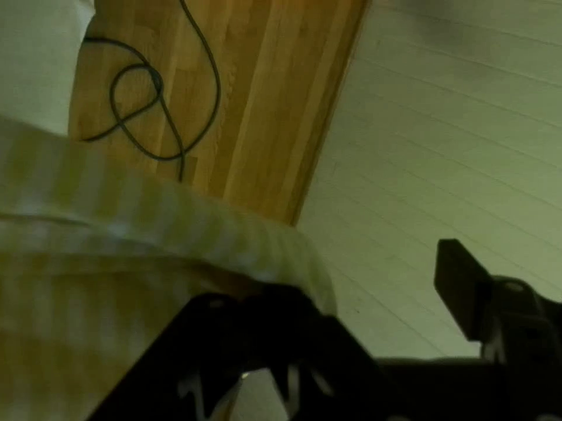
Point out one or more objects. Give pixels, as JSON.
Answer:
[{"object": "yellow striped blanket", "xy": [37, 339]}]

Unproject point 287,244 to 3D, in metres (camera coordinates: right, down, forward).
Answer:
(0.002, 0.012, 0.144)

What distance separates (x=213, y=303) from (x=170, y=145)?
3.644ft

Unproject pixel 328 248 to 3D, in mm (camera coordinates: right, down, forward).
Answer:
(166, 135, 1498)

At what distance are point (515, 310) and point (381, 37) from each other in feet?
4.38

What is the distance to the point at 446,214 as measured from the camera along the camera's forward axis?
118.4 centimetres

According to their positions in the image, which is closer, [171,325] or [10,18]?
[171,325]

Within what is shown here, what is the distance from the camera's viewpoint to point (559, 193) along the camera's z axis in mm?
984

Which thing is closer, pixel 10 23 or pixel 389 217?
pixel 10 23

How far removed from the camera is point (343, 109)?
1409 millimetres

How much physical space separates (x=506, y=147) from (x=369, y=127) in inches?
16.44

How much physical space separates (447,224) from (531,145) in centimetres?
29.2

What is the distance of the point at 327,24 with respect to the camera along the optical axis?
1276 mm

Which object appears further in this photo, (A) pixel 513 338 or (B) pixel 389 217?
(B) pixel 389 217

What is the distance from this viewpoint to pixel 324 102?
4.558ft

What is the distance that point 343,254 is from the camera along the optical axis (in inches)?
57.09

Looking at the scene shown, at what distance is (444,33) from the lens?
45.74 inches

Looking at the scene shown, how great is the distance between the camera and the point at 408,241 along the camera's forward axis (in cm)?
127.3
